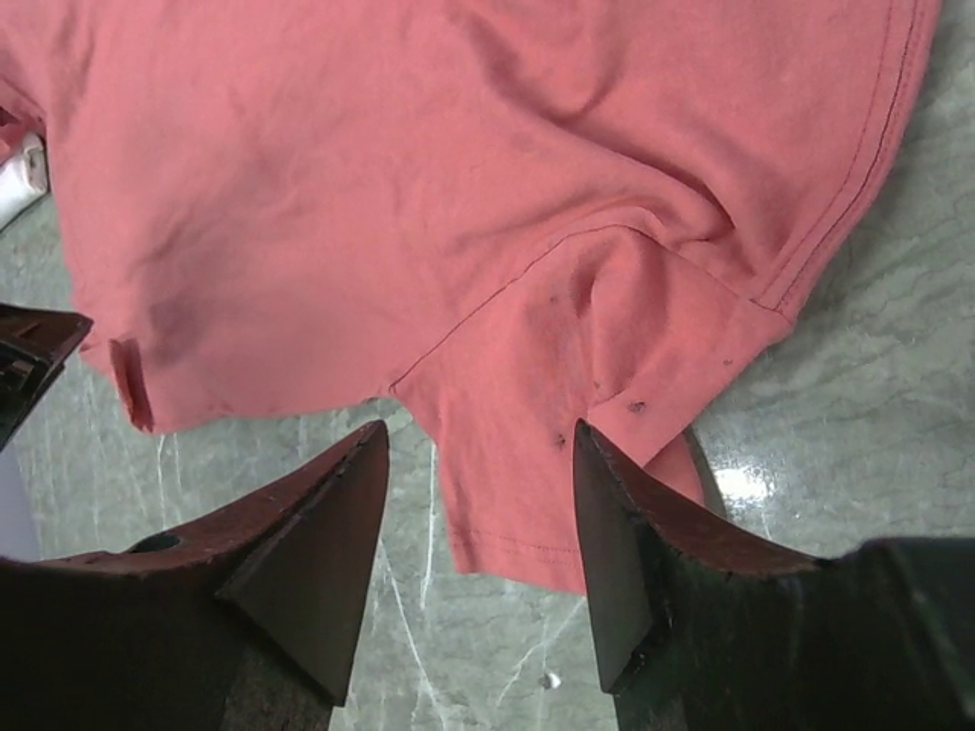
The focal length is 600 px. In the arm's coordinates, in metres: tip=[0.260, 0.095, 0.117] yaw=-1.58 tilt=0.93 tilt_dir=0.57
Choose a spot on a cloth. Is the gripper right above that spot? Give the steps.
Cloth: pixel (512, 217)
Where the gripper would land: (647, 380)
Offset right in the picture ≈ -0.065 m
Offset up in the picture ≈ 0.065 m
Picture right, in the arm's axes = (cos(yaw), sin(yaw)) = (cos(-1.58), sin(-1.58)) = (-0.009, -1.000)
Picture up, in the arm's axes = (-sin(yaw), cos(yaw)) = (1.000, -0.009)
Move = offset right × picture right + offset up × picture up = -0.065 × (-0.009, -1.000) + 0.065 × (1.000, -0.009) = (0.066, 0.064) m
New position = tip + move = (0.260, 0.095) + (0.066, 0.064) = (0.326, 0.159) m
Distance to move = √(0.066² + 0.064²) = 0.092 m
Lined up (within 0.02 m)? 0.092 ≥ 0.02, so no
